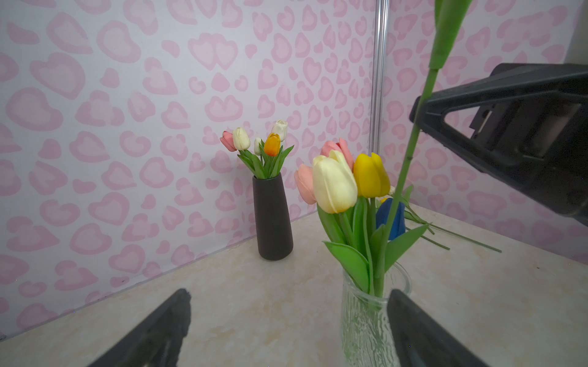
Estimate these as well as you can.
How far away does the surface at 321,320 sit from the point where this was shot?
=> ~0.385 m
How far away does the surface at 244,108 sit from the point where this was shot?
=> ~0.583 m
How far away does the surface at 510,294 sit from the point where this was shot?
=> ~0.399 m
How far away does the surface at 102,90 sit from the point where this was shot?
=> ~0.426 m
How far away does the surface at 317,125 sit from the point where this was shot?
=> ~0.722 m
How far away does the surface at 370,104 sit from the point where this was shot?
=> ~0.826 m
